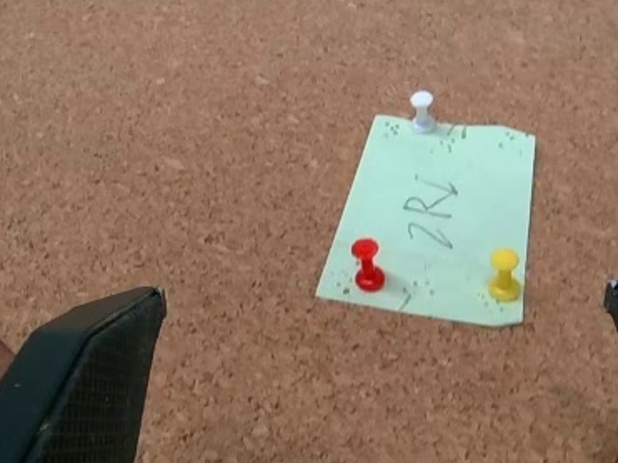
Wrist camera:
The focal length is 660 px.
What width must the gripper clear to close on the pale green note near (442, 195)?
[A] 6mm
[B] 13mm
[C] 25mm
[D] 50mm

D

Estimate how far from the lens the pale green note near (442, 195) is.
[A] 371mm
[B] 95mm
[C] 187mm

C

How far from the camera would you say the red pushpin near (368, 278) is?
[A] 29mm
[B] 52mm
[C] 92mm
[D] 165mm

D

